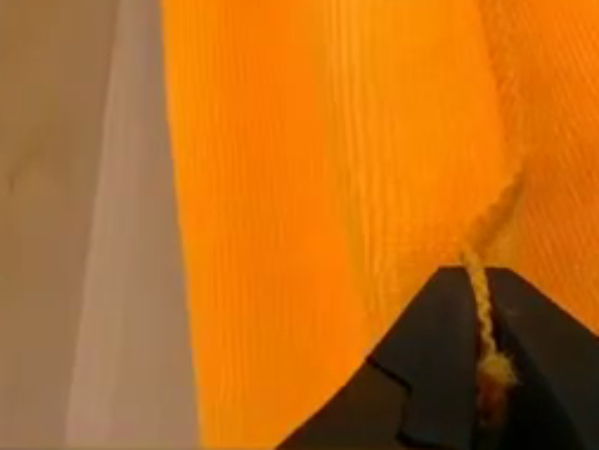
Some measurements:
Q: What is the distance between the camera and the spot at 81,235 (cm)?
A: 24 cm
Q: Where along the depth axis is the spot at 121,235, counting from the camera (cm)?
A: 23 cm
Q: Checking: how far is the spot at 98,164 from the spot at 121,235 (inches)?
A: 1 in
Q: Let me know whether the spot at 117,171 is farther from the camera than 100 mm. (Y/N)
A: Y
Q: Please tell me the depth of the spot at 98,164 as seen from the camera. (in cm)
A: 24 cm
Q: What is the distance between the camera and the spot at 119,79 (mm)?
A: 251 mm
